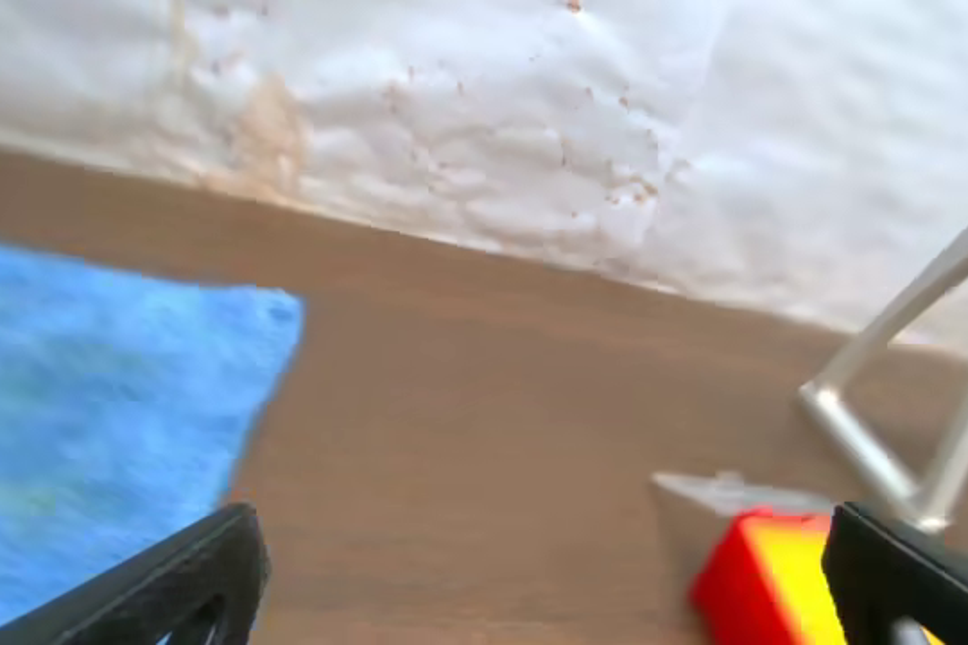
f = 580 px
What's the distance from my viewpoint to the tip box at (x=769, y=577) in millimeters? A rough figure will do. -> 262
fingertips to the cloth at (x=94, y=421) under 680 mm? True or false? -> true
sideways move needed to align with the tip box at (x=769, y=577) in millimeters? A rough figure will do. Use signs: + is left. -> -101
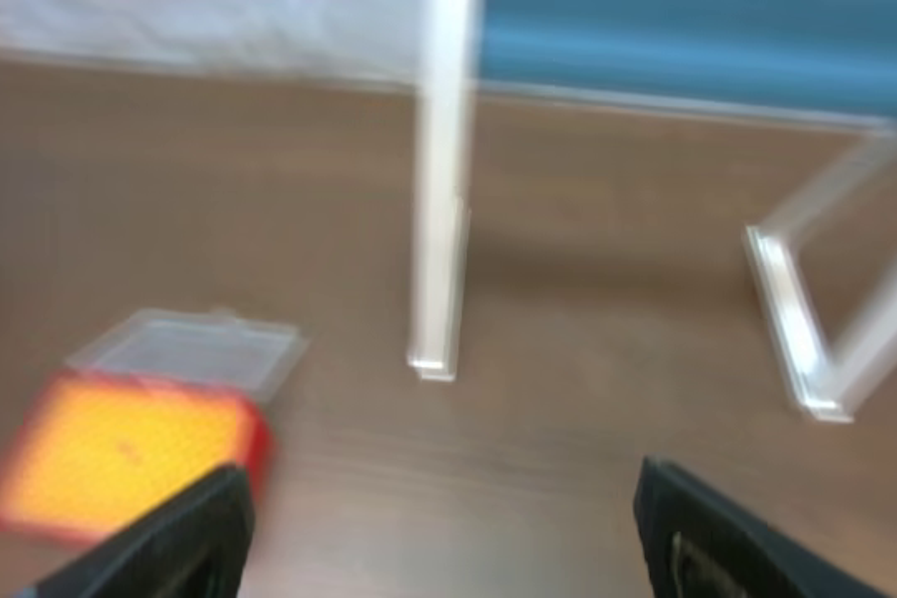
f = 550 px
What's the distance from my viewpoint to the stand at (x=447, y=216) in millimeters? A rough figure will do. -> 307
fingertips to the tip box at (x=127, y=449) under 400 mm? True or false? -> true
